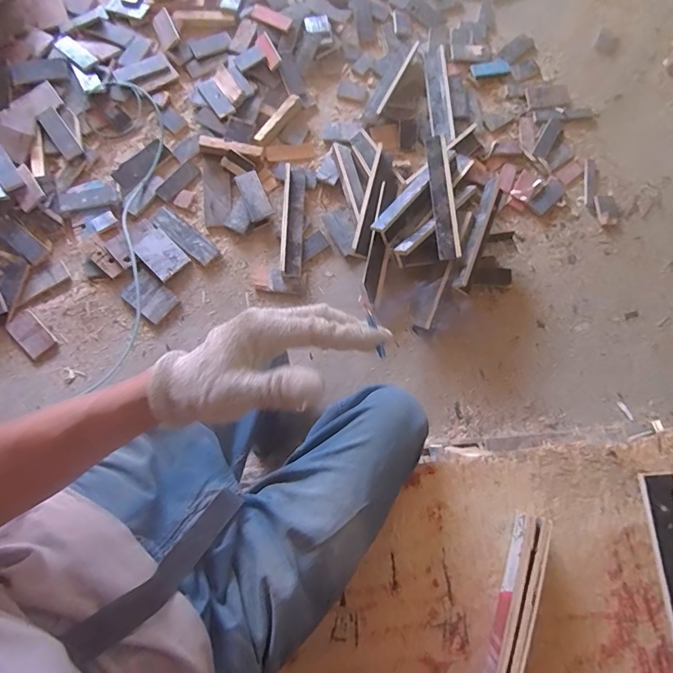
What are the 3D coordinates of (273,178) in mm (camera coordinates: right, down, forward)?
(-216, -544, 1508)

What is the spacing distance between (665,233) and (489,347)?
753mm

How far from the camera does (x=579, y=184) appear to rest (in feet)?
4.841

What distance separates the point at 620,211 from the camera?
1.452 metres

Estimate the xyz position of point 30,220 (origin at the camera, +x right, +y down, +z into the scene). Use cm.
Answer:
(-102.5, -38.9, 146.9)

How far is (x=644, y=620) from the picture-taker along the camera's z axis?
0.584 metres

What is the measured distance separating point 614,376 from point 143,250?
153.5 cm

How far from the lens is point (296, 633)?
0.499 meters

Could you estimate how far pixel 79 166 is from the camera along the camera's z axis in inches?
60.04

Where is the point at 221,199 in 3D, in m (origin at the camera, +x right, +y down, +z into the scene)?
(-0.392, -0.466, 1.495)

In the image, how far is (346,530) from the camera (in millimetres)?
526

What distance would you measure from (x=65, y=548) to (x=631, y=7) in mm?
2299

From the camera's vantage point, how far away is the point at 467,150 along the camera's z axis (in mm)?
1494

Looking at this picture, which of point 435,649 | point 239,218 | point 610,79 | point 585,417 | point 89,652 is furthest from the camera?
point 610,79

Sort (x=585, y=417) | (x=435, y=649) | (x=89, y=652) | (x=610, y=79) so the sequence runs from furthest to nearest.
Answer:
(x=610, y=79), (x=585, y=417), (x=435, y=649), (x=89, y=652)

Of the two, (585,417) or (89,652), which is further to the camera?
(585,417)

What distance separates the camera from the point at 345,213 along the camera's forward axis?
1.485 metres

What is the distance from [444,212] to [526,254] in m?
0.333

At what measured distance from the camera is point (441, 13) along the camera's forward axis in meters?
1.648

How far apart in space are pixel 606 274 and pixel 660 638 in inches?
43.97

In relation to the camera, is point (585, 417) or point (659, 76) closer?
point (585, 417)

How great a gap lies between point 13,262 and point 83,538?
53.76 inches
